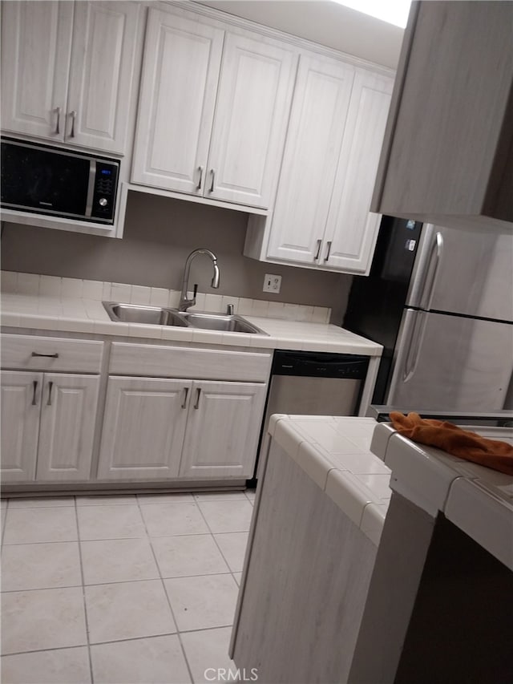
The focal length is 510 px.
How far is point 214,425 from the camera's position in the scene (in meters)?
2.73

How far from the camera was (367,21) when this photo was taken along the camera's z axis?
237cm

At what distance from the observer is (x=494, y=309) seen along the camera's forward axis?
9.61ft

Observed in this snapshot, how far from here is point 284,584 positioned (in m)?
1.34

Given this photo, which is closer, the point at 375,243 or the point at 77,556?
the point at 77,556

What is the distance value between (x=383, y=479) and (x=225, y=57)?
91.5 inches

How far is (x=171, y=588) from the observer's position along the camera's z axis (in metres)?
2.07

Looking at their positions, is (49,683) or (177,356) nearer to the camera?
(49,683)

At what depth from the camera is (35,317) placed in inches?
90.4

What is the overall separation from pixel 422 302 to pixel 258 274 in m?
1.05

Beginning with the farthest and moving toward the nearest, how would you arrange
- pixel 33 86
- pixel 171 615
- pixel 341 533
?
pixel 33 86 > pixel 171 615 > pixel 341 533

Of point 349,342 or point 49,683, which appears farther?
point 349,342

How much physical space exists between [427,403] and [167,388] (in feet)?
4.93

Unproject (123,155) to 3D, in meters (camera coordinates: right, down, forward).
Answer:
(-0.67, -0.93, 2.56)

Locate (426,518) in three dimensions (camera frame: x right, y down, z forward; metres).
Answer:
(0.24, 0.25, 0.72)

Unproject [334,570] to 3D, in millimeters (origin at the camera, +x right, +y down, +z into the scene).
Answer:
(174, 509, 1138)

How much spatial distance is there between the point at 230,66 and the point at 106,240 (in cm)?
115

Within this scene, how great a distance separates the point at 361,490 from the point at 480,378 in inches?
88.3

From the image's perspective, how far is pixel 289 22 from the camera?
254 centimetres

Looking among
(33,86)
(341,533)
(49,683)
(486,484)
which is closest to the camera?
(486,484)

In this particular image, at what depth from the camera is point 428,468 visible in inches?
27.9

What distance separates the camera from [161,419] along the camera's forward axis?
8.61 feet

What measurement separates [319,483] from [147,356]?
1503 millimetres
